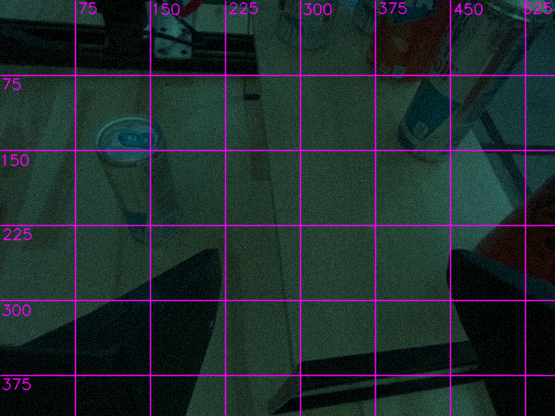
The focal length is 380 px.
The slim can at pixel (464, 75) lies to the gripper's right.
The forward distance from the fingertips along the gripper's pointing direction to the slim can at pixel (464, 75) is 17 centimeters.
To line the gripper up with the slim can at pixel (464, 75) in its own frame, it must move 5 centimeters up.
